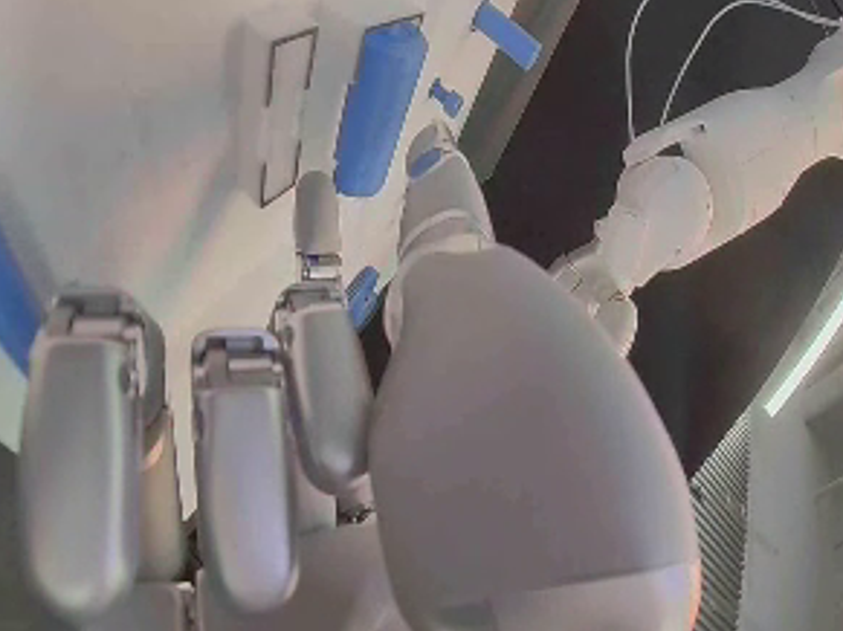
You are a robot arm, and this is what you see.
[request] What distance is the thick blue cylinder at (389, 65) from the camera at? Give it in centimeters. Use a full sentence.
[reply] In this image, the depth of the thick blue cylinder at (389, 65) is roughly 12.7 centimeters.
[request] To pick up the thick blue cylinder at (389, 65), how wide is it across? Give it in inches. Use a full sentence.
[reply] From the image, the width of the thick blue cylinder at (389, 65) is estimated at 0.9 inches.
